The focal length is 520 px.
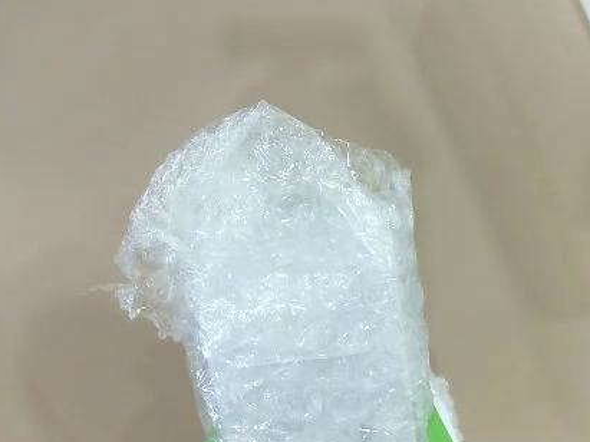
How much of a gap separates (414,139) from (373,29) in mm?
71

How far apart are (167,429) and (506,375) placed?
236mm

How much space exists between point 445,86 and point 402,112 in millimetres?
32

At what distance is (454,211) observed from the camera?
0.31 metres

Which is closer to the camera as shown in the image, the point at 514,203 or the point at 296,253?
the point at 296,253

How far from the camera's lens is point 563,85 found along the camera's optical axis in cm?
30.5

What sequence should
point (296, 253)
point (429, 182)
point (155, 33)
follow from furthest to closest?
point (429, 182) → point (155, 33) → point (296, 253)

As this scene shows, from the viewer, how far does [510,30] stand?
29.8 cm

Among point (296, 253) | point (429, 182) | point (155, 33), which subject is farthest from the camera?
point (429, 182)

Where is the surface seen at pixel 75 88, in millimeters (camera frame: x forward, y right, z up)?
(289, -132, 81)

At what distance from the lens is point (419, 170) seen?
30.8cm

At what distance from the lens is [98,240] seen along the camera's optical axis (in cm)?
30.2

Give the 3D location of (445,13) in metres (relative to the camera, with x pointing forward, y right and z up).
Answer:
(0.295, 0.090, 0.129)

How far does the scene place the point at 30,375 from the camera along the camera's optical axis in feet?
1.02

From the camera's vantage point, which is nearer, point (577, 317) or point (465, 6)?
point (465, 6)

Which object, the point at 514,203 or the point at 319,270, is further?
the point at 514,203

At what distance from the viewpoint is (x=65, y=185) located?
0.972 ft

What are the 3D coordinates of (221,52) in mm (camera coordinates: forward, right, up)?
(292, -43, 98)

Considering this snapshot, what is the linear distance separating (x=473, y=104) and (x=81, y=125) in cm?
23.7

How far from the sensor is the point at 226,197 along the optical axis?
0.336 ft

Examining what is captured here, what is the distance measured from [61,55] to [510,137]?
281mm

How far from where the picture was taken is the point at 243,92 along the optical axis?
0.970ft
